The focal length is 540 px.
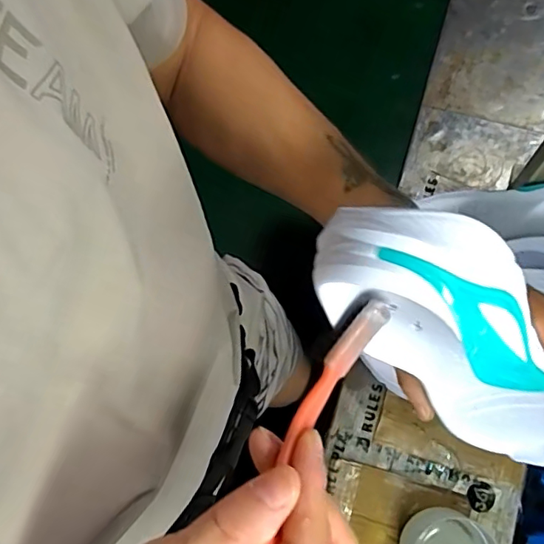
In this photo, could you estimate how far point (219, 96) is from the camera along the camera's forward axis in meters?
0.409

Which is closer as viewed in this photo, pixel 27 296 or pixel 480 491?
pixel 27 296

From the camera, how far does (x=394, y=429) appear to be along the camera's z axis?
0.621 metres

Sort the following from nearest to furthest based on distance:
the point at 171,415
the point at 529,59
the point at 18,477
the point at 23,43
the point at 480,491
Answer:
the point at 23,43 < the point at 18,477 < the point at 171,415 < the point at 480,491 < the point at 529,59

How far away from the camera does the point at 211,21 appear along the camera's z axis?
0.411 metres

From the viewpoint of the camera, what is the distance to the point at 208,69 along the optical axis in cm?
40.9

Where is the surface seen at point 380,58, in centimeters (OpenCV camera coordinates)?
(33.1, -64.3, 165.4)

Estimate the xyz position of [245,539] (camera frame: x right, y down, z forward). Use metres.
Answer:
(-0.010, 0.102, 0.200)

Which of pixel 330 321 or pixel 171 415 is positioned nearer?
pixel 330 321

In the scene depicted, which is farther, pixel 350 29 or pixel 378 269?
pixel 350 29

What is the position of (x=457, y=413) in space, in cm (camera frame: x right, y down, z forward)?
(12.2, 9.3, 33.9)

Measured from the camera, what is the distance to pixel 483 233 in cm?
20.1

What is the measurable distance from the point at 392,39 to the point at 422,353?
1.573 metres

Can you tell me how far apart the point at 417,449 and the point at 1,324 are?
505 mm

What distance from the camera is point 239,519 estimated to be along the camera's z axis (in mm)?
202

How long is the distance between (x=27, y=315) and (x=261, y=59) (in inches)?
10.09

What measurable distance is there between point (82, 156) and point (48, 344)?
9.1 cm

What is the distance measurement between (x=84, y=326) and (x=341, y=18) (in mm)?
1665

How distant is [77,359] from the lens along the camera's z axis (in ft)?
0.928

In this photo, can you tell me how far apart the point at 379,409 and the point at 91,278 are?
0.445 metres

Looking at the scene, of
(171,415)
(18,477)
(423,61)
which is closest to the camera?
(18,477)

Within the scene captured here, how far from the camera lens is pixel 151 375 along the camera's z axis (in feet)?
1.025

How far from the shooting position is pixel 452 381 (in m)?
0.316
